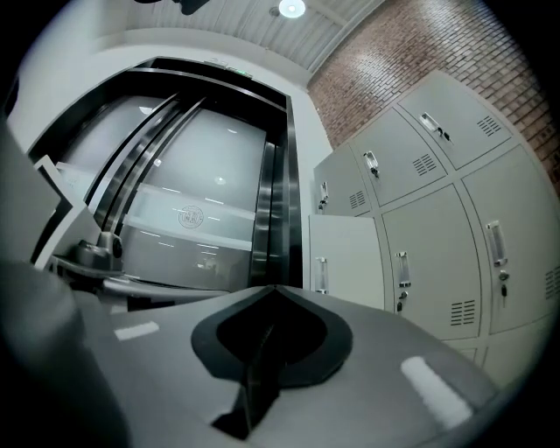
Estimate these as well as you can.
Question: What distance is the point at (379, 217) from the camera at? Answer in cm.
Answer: around 41.5 cm

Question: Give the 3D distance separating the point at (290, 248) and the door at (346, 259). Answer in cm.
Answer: around 25.3 cm

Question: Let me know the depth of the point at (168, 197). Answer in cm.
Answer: around 58.6 cm

